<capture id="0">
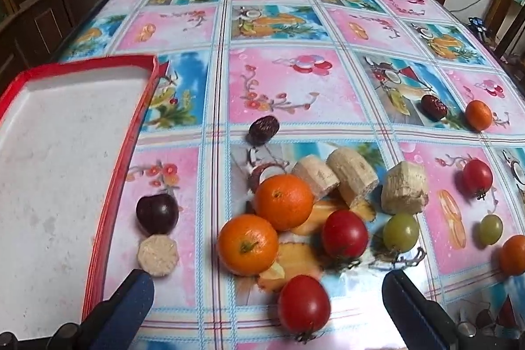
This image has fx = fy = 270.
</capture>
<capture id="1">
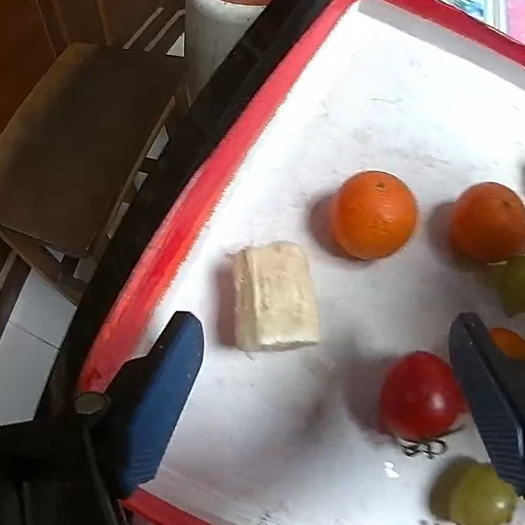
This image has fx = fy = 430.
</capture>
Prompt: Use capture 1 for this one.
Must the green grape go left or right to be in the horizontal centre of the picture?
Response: left

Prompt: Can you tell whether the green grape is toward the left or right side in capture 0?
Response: right

